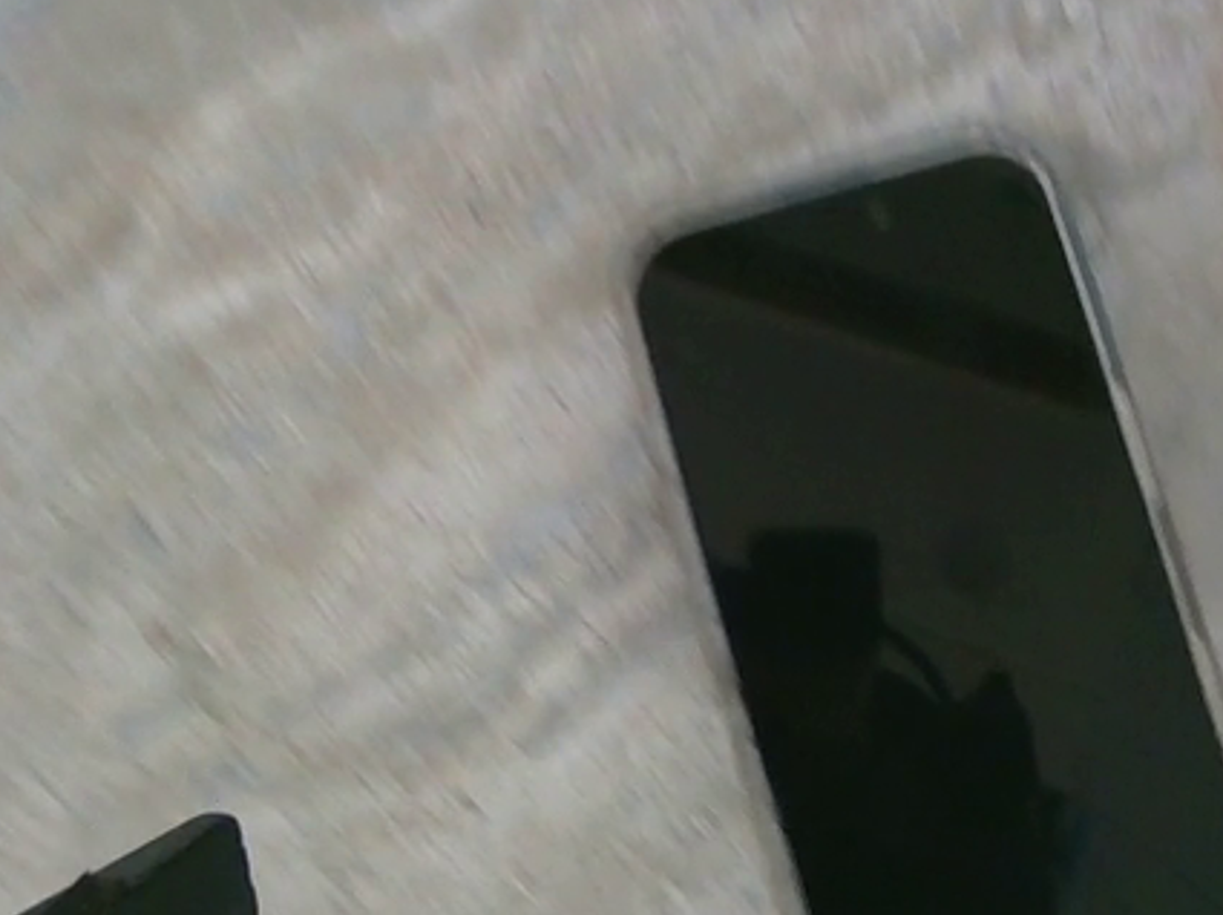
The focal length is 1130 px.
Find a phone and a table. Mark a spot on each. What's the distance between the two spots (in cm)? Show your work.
Phone: pixel (953, 631), depth ≈ 17.4 cm
Table: pixel (246, 487), depth ≈ 18.8 cm
Offset in the image plane ≈ 11.8 cm
Depth offset = 18.8 - 17.4 = 1.4 cm
Distance = √(offset in the image plane² + depth offset²) = √(11.8² + 1.4²) = 11.9 cm
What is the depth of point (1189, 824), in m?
0.171
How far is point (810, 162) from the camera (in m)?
0.196
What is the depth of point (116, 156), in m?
0.196
